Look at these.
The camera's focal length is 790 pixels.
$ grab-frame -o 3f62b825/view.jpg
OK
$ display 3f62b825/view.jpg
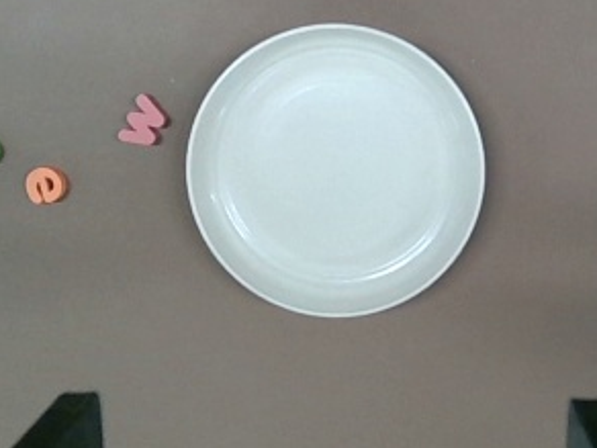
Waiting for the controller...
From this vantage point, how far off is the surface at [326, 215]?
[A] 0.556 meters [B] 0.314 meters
[A] 0.556 meters
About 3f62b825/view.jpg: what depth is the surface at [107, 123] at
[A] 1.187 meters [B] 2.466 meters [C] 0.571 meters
[C] 0.571 meters
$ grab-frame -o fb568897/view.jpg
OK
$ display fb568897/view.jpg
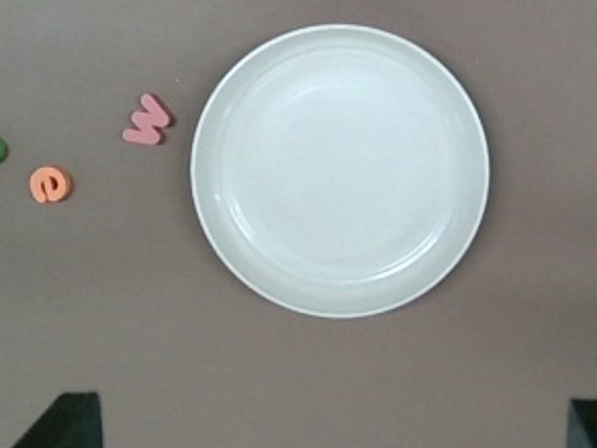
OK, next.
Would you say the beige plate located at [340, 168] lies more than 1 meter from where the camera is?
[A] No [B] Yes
[A] No
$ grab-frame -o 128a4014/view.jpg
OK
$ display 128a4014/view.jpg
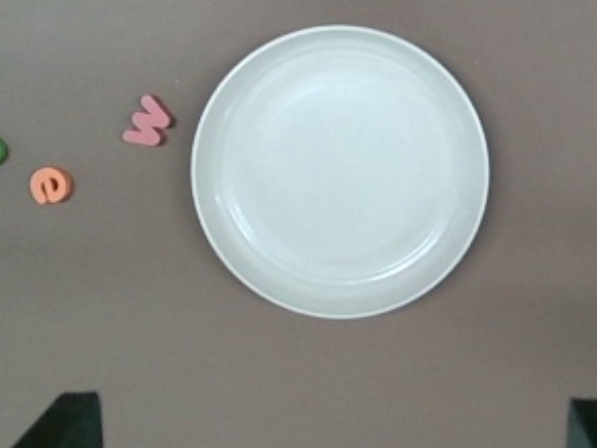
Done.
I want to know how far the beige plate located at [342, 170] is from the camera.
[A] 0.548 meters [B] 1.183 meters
[A] 0.548 meters
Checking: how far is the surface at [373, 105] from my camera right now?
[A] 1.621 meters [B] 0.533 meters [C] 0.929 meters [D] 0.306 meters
[B] 0.533 meters
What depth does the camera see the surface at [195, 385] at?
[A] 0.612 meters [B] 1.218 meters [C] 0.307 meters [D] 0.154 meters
[A] 0.612 meters
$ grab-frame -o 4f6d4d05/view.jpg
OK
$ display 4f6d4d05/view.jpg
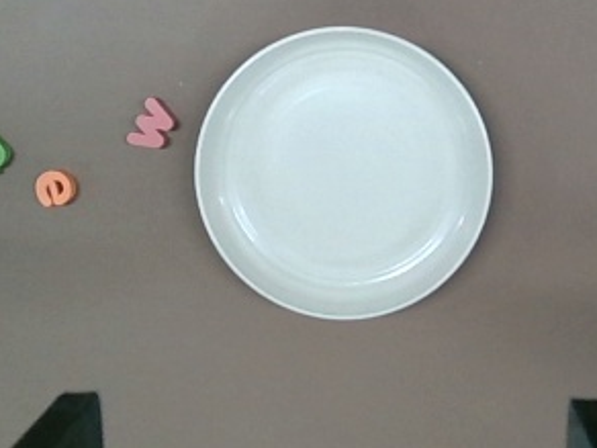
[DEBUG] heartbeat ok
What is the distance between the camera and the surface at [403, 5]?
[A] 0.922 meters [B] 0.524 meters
[B] 0.524 meters
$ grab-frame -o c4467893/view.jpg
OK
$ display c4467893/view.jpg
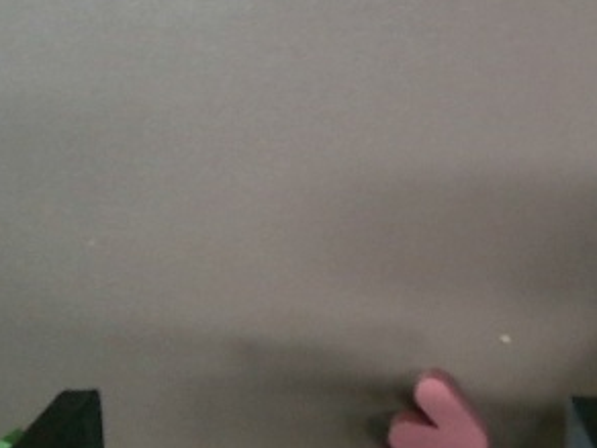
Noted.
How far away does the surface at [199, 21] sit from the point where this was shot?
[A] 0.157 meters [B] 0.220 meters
[B] 0.220 meters
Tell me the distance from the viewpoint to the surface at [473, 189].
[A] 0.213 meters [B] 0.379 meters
[A] 0.213 meters
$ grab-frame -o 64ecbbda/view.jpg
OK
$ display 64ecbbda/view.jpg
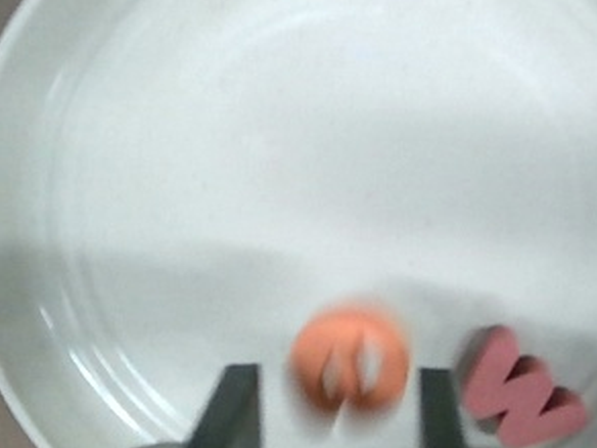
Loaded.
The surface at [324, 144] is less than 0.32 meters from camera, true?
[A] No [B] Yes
[B] Yes
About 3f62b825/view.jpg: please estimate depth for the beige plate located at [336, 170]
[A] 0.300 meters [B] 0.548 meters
[B] 0.548 meters
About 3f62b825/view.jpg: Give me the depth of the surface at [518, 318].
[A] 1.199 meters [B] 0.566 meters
[B] 0.566 meters
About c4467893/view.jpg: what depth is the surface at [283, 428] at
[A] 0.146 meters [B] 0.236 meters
[B] 0.236 meters
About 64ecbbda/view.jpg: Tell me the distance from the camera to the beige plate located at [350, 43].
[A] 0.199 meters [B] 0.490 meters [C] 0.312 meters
[A] 0.199 meters
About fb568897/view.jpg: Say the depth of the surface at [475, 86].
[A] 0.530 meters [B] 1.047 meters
[A] 0.530 meters
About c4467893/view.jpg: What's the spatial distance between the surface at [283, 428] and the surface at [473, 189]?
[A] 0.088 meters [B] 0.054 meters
[A] 0.088 meters
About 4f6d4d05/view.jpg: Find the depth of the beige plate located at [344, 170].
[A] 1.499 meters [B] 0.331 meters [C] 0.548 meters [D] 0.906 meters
[C] 0.548 meters
